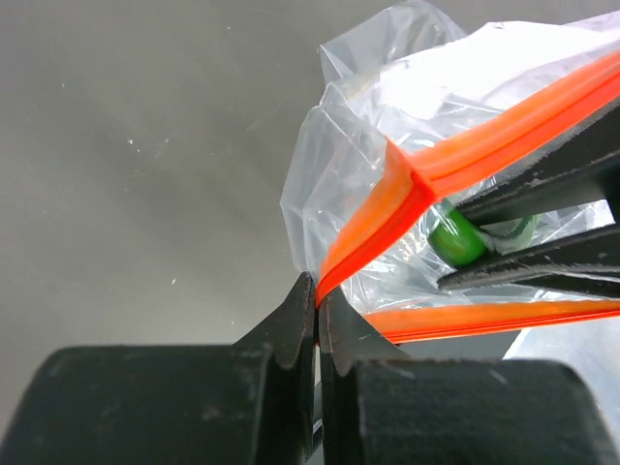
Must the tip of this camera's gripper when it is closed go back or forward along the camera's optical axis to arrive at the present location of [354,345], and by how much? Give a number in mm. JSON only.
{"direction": "back", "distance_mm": 67}

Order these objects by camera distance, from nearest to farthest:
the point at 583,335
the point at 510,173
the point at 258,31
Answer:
the point at 510,173 → the point at 258,31 → the point at 583,335

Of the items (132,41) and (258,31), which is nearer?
(132,41)

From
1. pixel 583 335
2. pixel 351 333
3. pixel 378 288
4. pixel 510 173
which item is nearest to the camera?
pixel 351 333

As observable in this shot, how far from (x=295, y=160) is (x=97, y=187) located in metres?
0.13

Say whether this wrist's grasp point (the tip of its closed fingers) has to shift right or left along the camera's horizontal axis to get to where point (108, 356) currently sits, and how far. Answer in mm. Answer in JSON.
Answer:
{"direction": "left", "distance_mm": 20}

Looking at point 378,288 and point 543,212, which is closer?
point 543,212

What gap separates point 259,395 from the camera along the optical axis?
34 mm

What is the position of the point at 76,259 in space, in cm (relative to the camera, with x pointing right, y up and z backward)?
(-14.3, -1.6, -22.4)

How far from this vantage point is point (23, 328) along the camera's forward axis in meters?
0.22

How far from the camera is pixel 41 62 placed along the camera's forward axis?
8.19 inches

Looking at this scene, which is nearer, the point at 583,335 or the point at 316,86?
the point at 316,86

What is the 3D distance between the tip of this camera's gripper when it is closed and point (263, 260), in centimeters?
13.2

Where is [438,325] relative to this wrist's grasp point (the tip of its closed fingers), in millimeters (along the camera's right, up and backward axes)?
(48, -17, 1)

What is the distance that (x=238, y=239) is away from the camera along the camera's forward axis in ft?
0.87

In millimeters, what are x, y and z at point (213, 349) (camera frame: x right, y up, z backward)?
(-9, -11, -35)

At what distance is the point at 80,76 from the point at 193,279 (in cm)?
13.9

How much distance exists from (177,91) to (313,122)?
0.09 metres

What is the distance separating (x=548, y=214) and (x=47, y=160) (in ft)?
0.84

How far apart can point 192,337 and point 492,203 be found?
209 millimetres

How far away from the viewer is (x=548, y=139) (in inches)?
4.68

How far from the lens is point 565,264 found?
0.12m

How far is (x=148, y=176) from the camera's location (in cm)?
23.7

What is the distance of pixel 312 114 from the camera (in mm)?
279

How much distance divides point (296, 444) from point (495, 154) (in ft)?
0.31

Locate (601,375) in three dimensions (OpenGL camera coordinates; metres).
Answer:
(0.371, -0.184, -0.485)

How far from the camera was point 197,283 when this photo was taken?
0.26 m
